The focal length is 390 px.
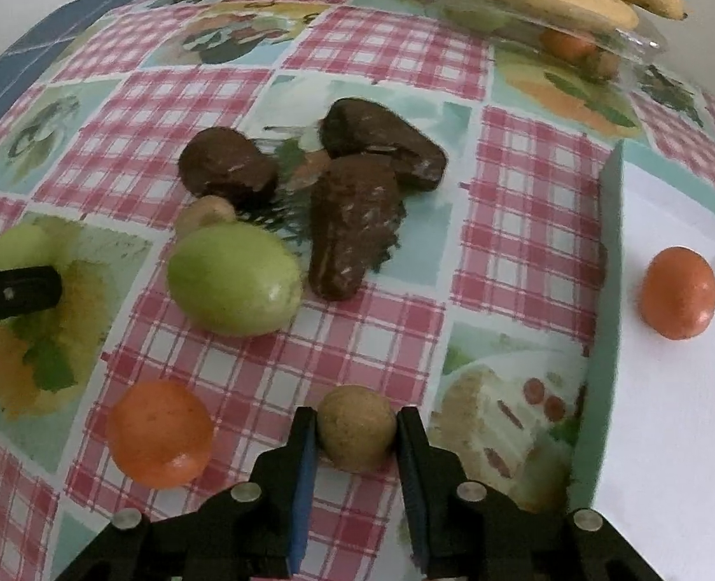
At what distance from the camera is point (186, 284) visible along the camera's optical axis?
119 millimetres

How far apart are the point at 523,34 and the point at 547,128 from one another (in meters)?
0.12

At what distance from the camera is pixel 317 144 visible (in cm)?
18.2

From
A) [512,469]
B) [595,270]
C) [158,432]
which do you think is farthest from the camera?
[595,270]

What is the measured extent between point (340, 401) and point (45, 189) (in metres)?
0.22

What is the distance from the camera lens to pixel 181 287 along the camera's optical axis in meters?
0.12

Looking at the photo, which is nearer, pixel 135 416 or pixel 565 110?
pixel 135 416

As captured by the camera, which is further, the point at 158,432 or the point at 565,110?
the point at 565,110

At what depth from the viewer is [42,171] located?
0.19 m

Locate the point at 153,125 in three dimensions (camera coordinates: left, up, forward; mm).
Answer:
(120, 100, 195)

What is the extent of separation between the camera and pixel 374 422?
10.4 centimetres

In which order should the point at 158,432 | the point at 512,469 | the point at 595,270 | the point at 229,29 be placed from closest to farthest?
the point at 158,432 < the point at 512,469 < the point at 595,270 < the point at 229,29

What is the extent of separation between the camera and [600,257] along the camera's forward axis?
150 millimetres

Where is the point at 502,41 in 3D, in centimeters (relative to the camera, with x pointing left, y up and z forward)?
(-11.0, 19.2, 23.9)

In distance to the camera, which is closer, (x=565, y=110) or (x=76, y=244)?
(x=76, y=244)

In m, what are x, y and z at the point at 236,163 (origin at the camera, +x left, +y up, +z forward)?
(0.049, 0.052, 0.148)

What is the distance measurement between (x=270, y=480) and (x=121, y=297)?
0.11m

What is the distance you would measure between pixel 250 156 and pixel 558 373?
150 mm

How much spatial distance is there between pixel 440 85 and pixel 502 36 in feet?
0.36

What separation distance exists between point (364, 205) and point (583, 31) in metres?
0.23

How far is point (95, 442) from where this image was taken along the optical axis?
0.391 feet

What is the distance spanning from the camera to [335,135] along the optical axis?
0.15 metres

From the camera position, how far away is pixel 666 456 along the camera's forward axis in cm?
11.3
